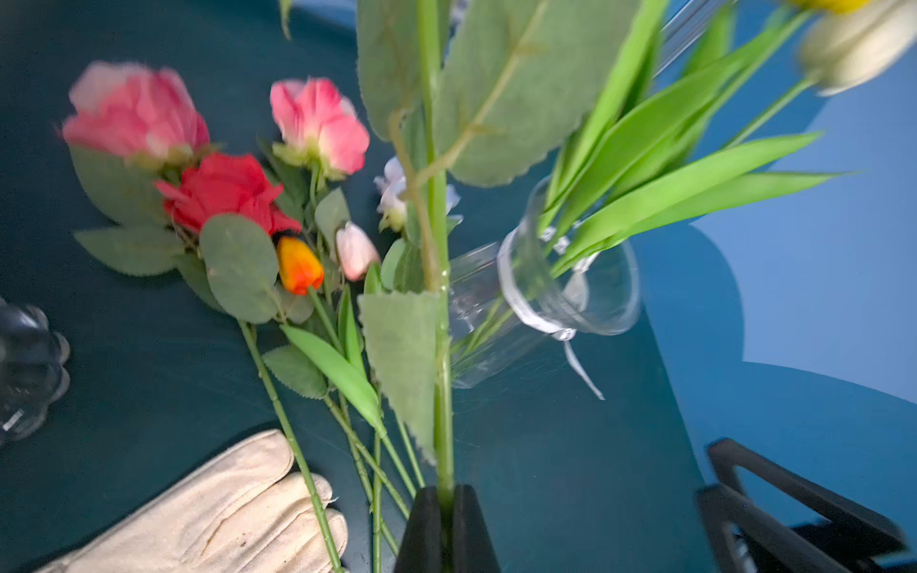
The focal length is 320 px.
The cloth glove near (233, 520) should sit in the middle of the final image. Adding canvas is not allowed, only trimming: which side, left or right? right
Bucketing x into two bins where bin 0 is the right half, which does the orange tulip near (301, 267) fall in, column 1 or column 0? column 1
